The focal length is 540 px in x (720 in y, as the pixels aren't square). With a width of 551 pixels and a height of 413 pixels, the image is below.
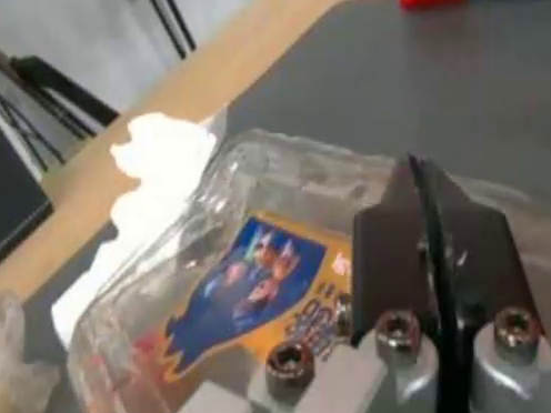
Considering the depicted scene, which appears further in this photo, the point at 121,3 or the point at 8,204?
the point at 121,3

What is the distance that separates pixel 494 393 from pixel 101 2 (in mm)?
2928

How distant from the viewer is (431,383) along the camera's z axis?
3.45 inches

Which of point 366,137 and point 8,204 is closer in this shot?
point 366,137

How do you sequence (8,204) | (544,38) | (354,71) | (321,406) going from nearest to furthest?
(321,406), (544,38), (354,71), (8,204)

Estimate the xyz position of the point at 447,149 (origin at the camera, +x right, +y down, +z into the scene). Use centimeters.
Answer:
(7.0, -1.8, 21.1)

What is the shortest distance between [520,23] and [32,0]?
277.6 cm

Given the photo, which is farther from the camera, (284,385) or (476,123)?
(476,123)

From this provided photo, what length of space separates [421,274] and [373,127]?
0.161m

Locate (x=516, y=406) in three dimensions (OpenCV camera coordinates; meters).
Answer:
(0.040, 0.025, 0.085)

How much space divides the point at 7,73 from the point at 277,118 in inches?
89.68

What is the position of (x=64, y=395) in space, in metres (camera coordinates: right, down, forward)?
(-0.094, 0.065, 0.266)

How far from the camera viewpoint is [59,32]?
2.733 metres

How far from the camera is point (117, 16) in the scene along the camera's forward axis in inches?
111.07

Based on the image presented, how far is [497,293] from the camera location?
9.9cm

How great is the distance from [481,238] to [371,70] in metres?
0.206

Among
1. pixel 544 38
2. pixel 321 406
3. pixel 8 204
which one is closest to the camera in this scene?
pixel 321 406

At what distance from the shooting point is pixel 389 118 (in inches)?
10.08

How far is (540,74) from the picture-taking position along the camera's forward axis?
0.205m

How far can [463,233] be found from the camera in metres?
0.113

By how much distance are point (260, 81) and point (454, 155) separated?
0.230 metres

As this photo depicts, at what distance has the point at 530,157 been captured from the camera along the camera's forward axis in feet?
0.581

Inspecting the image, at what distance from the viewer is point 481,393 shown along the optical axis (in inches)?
3.49
